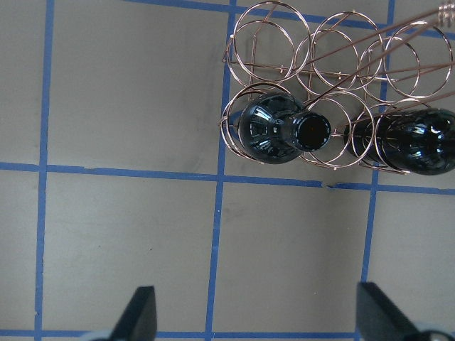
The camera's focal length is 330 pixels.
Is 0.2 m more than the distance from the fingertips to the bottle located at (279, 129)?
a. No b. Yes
b
